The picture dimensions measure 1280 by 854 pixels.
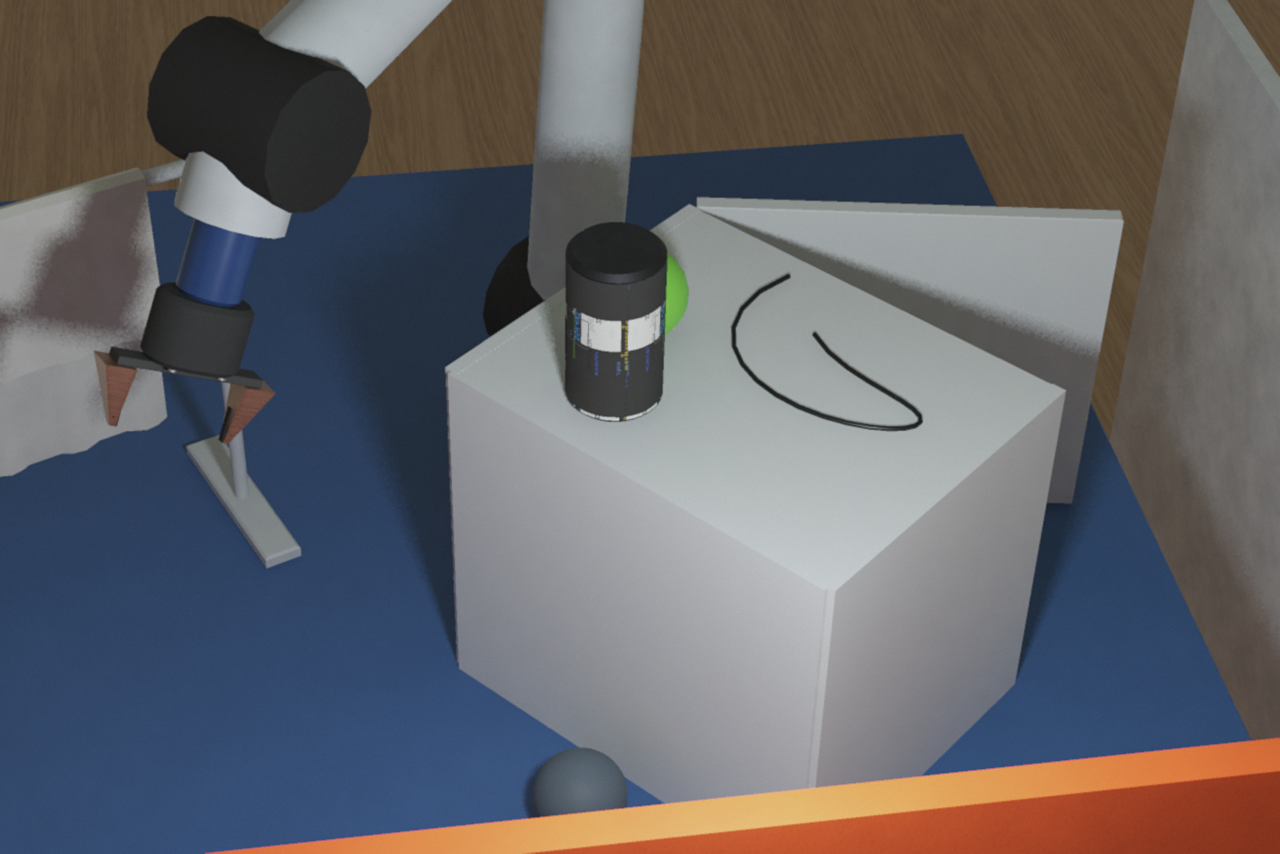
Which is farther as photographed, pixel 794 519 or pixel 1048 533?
pixel 1048 533

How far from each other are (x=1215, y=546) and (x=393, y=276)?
87.9 cm

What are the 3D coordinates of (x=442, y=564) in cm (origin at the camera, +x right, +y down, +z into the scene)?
(-15.7, 10.9, 190.9)

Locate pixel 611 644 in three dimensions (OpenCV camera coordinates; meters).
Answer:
(-0.020, 0.151, 1.668)

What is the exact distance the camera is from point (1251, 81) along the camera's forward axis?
224.1cm

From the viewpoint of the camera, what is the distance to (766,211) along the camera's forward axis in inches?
70.77

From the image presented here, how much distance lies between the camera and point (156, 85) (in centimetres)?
149.7

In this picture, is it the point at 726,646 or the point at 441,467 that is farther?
the point at 441,467

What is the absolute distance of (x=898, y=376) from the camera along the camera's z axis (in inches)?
64.81

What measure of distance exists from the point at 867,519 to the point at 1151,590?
45.8cm

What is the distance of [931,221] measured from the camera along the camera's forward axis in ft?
5.905

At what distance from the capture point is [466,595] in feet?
5.784

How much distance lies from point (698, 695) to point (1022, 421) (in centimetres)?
28.6

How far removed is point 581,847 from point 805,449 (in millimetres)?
540

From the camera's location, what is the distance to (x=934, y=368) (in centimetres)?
165.4

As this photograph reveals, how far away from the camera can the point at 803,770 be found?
1591 millimetres

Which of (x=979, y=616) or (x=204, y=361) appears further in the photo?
(x=979, y=616)

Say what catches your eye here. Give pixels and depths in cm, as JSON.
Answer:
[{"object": "ball", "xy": [579, 784], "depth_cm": 165.2}]
